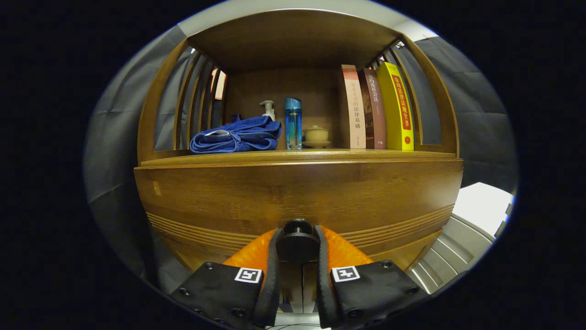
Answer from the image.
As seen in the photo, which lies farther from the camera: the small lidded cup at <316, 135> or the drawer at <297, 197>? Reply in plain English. Probably the small lidded cup.
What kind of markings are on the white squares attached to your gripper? Black-and-white square marker patterns
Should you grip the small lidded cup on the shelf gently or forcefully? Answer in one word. Gently
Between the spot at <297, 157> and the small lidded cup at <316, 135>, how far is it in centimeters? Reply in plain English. I'd say 31.2cm.
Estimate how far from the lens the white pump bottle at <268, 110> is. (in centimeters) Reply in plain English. 46.3cm, roughly.
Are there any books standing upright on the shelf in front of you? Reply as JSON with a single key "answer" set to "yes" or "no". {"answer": "yes"}
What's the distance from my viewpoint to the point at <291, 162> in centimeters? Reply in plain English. About 14.0cm from the camera.
